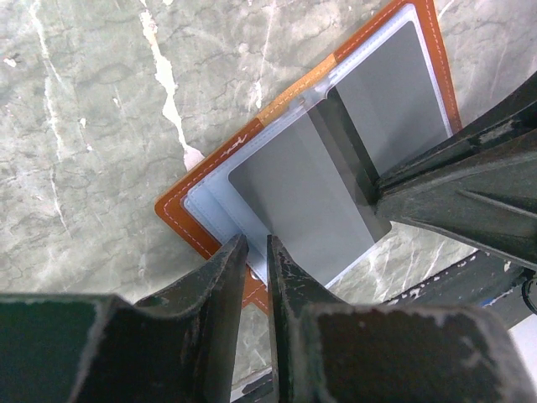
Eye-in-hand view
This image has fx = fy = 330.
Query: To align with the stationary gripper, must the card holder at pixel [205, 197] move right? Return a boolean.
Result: true
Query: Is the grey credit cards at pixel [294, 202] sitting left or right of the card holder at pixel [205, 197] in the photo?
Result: right
